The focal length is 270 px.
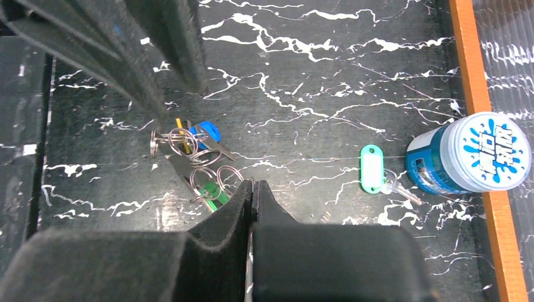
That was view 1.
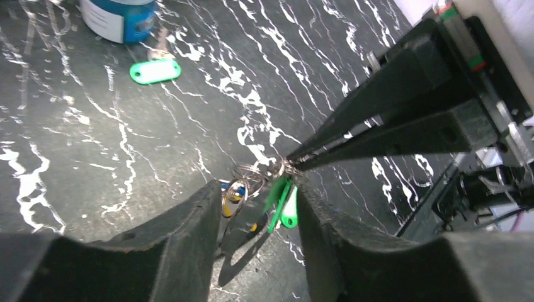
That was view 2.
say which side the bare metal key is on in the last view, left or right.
left
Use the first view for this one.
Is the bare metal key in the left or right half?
right
